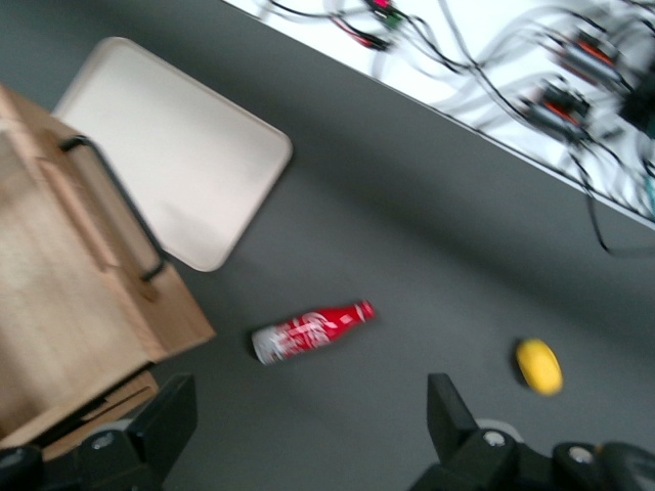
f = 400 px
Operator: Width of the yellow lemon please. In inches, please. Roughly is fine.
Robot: roughly 2 inches
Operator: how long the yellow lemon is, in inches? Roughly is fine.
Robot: roughly 3 inches
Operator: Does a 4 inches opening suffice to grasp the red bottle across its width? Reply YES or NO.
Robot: YES
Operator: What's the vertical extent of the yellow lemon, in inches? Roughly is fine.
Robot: roughly 2 inches
